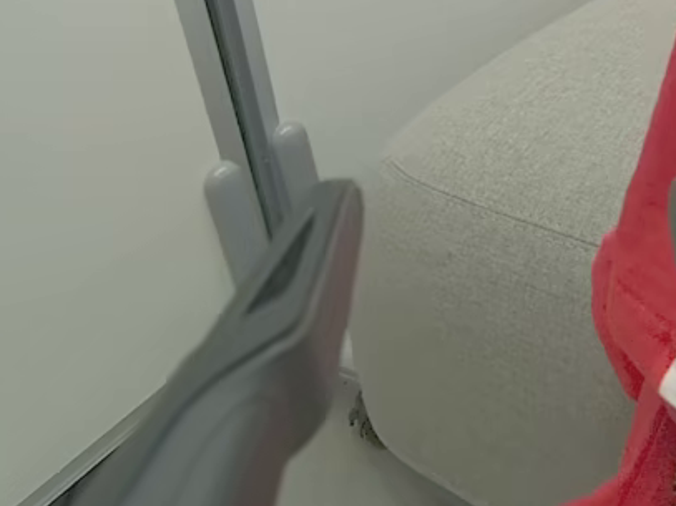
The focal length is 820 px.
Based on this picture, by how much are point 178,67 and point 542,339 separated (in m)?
0.407

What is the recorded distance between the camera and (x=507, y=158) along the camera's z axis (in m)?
0.464

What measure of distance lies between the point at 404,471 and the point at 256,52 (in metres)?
0.390

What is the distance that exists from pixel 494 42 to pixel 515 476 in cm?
64.8

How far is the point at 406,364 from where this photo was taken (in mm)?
531

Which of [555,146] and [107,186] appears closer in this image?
[555,146]

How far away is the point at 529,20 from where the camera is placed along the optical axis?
41.03 inches

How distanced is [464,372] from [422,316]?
1.63 inches

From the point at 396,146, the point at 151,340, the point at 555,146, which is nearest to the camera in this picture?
the point at 555,146

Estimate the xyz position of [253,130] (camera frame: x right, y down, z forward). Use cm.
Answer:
(-7.5, -11.4, 77.6)

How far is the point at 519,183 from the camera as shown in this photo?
448 millimetres

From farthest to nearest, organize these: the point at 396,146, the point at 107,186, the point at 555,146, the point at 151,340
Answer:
the point at 151,340, the point at 107,186, the point at 396,146, the point at 555,146

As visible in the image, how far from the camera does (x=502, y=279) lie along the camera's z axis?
0.438 m

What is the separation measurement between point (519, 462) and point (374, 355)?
122mm

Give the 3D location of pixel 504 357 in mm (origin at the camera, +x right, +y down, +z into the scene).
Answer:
(92, 58, 452)

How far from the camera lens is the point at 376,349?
1.823ft

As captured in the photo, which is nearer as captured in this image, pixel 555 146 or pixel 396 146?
pixel 555 146

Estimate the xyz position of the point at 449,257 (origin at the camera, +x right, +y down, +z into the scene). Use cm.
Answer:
(6.3, 0.3, 46.7)

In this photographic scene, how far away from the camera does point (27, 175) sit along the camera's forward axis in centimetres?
63.6

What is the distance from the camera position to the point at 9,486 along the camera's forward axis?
0.707 metres

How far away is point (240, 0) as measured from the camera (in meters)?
0.711

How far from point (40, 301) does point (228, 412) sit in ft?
2.065
